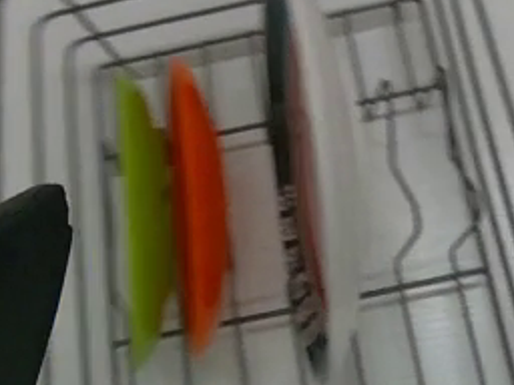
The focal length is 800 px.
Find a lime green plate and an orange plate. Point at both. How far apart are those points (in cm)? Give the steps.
Lime green plate: at (145, 169), depth ≈ 35.2 cm
Orange plate: at (197, 203), depth ≈ 33.1 cm
Gap across the image ≈ 2.9 cm
Depth gap = 35.2 - 33.1 = 2.1 cm
Straight-line distance = √(gap across the image² + depth gap²) = √(2.9² + 2.1²) = 3.6 cm
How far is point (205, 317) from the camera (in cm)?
35.2
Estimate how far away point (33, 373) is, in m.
0.129
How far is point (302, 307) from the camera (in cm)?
41.7
